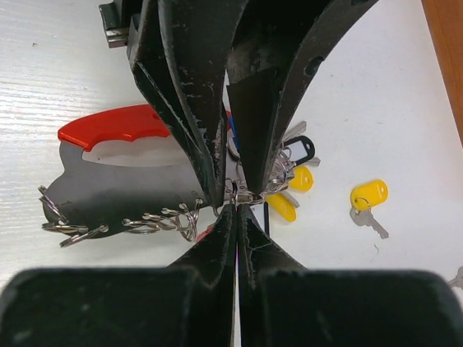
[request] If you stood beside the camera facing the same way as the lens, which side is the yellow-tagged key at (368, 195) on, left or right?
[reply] right
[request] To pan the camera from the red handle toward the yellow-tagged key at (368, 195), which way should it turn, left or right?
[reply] right
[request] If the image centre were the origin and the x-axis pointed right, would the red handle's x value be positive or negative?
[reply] negative
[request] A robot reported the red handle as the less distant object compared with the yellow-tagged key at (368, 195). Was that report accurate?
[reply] yes
